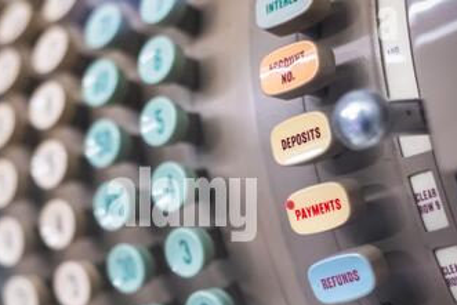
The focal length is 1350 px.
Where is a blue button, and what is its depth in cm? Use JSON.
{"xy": [347, 275], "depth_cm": 32.8}
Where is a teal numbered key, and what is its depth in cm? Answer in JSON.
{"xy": [115, 204], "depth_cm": 38.1}
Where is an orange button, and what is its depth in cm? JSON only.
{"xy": [323, 207], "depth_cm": 33.0}
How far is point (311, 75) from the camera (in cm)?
32.7
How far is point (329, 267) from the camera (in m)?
0.33
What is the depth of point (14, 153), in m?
0.42
